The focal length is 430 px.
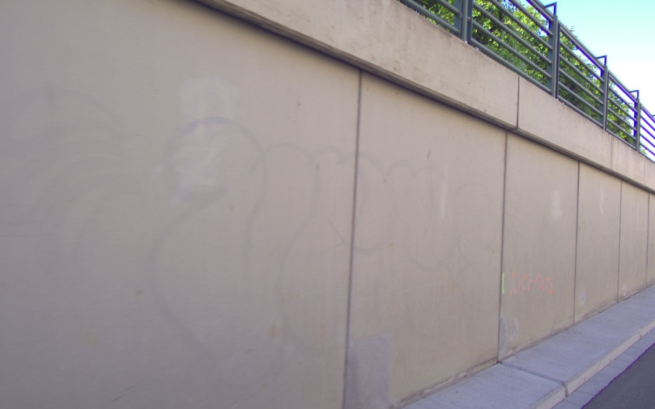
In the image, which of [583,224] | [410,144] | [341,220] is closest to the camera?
[341,220]

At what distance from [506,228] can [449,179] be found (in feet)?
3.39

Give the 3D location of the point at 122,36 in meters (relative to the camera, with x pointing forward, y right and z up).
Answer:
(1.81, -0.87, 0.69)

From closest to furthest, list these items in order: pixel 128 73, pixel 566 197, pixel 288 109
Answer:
pixel 128 73, pixel 288 109, pixel 566 197

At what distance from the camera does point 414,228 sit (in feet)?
10.3

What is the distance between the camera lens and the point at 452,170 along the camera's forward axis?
3.45 meters

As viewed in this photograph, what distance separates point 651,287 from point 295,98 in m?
8.28

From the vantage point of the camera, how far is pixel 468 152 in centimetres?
362

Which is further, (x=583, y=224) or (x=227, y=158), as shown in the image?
(x=583, y=224)

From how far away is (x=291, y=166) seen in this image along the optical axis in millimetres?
2398

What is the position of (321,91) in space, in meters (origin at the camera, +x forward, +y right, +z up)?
(2.55, -0.04, 0.65)

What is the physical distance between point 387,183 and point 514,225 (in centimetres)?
189

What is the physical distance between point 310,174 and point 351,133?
1.36 feet

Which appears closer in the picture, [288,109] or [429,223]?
[288,109]

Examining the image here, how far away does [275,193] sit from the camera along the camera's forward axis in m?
2.35

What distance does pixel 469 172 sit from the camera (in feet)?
11.9

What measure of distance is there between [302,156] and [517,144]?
8.84 feet

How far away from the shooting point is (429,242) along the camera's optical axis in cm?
326

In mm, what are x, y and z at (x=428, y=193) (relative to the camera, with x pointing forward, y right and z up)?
(3240, 760, 82)

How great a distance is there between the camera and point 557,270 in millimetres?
4894

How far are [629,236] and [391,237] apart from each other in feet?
19.5

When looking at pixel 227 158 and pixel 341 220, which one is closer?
pixel 227 158

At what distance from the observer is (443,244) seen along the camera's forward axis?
133 inches
